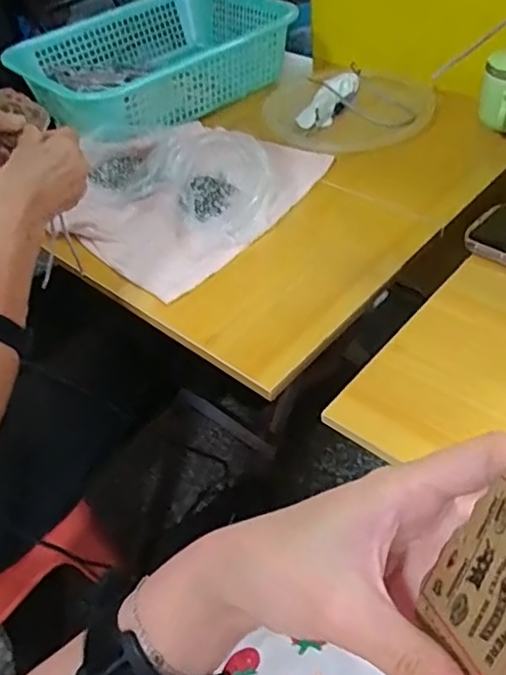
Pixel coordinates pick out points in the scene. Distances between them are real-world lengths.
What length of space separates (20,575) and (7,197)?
0.404 metres

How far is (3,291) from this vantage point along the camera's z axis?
1.625ft

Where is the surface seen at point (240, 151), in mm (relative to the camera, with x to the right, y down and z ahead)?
(-15, -231, 748)

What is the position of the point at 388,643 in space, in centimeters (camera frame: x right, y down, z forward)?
(4.4, 10.0, 19.3)

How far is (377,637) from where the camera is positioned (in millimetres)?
194

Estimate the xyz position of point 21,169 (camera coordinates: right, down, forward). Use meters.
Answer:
(-0.202, -0.147, 0.531)

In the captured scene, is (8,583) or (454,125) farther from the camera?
(454,125)

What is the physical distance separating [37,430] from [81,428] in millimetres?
52

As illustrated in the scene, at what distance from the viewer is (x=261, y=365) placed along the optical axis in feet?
1.830

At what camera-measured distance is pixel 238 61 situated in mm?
904

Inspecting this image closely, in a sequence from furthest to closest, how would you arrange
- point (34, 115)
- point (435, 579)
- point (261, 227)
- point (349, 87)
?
point (349, 87), point (261, 227), point (34, 115), point (435, 579)

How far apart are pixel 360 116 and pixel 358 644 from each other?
813mm

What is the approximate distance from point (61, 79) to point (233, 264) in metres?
0.542

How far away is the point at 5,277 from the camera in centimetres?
49.7

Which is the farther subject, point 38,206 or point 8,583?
point 8,583

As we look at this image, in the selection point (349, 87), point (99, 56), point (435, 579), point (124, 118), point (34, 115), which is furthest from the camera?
point (99, 56)

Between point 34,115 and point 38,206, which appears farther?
point 34,115

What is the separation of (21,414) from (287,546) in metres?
0.413

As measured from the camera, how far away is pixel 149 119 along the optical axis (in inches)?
32.68

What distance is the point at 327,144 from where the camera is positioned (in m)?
0.829

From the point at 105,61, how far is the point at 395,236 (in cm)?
65.5

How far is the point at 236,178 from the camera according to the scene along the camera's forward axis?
30.02 inches

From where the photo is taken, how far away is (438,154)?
2.611 ft
